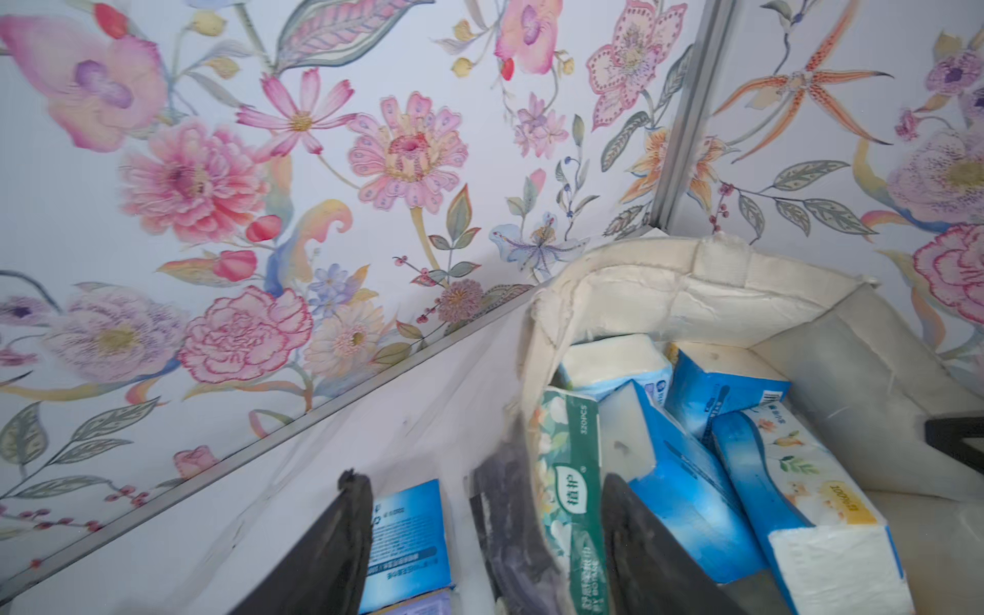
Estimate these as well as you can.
Tapping the canvas bag located at (712, 291) on its right edge sends it which way, toward the centre or away from the centre of the image?
Toward the centre
Swinging the camera to the right, is the canvas bag located at (712, 291) lost from view later or earlier than the middle of the current shot?
Later
